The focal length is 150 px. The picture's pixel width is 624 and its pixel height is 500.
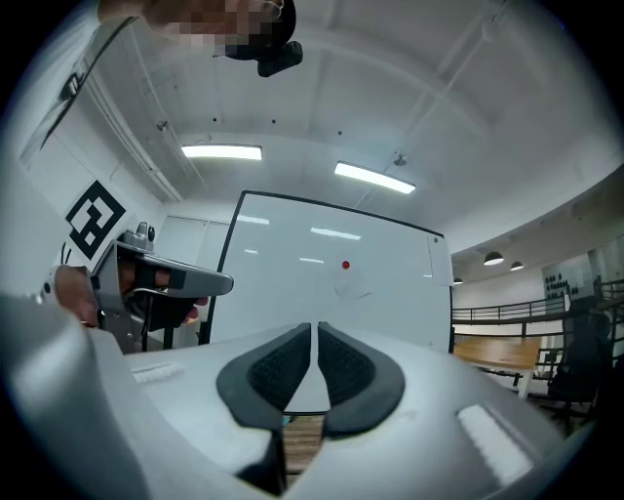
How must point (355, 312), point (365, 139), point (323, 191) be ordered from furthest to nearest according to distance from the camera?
point (323, 191) > point (365, 139) > point (355, 312)

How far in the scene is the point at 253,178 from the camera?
8.729 ft

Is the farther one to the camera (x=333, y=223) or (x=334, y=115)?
(x=334, y=115)

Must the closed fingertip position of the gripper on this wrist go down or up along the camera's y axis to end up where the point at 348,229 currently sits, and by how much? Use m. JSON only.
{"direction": "up", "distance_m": 0.132}

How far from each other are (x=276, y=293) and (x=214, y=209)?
9.475ft

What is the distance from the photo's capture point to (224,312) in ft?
1.431

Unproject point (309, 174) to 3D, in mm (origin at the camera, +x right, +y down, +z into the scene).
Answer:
(-49, -1328, 2527)

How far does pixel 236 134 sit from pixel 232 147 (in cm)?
82.6

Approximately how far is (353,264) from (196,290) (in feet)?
1.794

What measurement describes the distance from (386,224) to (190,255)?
116.76 inches

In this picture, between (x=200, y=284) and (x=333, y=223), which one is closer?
(x=200, y=284)

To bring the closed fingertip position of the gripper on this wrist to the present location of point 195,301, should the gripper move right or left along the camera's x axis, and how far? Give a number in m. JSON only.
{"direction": "left", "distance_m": 0.103}

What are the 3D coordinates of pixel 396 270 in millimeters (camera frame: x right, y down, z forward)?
(384, 104, 616)

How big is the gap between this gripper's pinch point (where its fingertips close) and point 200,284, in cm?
9.8

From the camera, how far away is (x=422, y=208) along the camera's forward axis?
2.879 metres

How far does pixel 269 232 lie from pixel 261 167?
2.472 meters

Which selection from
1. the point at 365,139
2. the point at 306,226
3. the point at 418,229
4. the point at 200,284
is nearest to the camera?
the point at 200,284

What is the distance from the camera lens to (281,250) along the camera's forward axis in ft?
1.788

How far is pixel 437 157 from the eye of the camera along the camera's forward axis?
180.2 cm

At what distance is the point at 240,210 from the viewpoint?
565mm

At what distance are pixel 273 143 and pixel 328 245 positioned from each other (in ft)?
7.467

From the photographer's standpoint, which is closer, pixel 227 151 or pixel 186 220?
pixel 227 151

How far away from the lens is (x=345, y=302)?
0.528 meters

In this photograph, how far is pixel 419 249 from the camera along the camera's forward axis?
0.684 m

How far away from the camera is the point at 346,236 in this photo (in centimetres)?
61.6

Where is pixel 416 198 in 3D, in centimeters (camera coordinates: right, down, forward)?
(223.4, -103.4, 268.2)

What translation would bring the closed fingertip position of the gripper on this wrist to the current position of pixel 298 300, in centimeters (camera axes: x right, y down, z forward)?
(-4.0, 13.4, 39.4)
